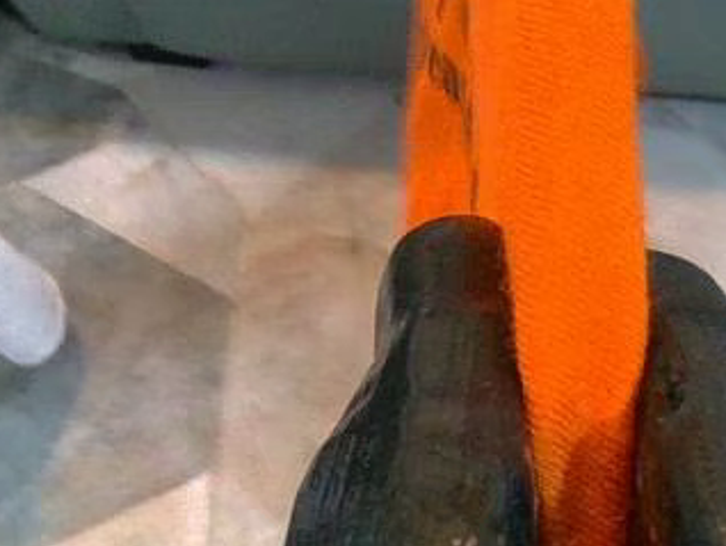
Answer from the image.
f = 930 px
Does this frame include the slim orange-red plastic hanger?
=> Nope.
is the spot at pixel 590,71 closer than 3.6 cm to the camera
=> Nope.
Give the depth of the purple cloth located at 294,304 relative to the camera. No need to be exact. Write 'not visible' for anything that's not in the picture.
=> not visible
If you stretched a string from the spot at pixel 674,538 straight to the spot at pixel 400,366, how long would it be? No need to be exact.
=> ~2 cm.
